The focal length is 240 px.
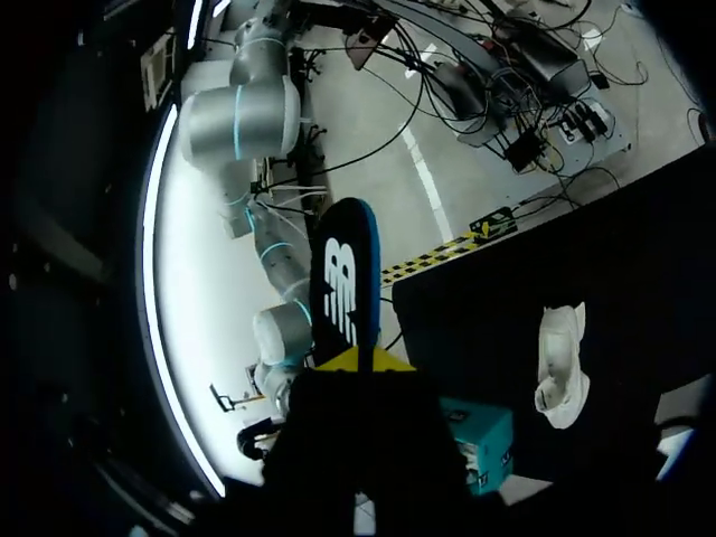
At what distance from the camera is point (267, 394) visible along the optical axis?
346 millimetres

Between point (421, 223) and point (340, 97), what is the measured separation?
196.1 centimetres

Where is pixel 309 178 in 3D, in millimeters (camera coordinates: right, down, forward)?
(-820, -1306, 3388)

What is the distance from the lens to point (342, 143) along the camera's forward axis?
2427 mm

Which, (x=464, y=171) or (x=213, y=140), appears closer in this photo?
(x=213, y=140)

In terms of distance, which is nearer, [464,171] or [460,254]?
[464,171]

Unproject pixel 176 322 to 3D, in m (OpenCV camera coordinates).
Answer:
(-2.444, 0.774, 2.296)

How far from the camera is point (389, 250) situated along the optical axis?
206.0cm

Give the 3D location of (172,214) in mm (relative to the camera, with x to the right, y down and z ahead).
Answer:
(-2706, -704, 2493)

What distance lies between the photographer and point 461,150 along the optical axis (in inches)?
49.04

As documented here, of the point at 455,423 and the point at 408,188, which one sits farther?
the point at 408,188

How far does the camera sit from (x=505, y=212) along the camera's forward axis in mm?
1077

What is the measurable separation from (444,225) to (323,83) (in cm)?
287.1

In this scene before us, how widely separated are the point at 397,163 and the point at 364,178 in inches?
20.46

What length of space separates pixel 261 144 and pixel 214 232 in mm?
3164

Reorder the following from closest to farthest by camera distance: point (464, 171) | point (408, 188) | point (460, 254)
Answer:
point (464, 171) → point (460, 254) → point (408, 188)

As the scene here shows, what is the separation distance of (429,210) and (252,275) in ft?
7.94

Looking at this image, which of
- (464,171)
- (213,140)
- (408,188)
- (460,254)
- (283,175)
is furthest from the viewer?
(283,175)

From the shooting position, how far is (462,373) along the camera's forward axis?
564mm

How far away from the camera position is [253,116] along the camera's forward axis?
243 mm

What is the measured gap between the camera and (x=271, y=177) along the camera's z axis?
2.79 metres

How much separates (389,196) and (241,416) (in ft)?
10.49

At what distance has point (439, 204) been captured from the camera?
1.49 m
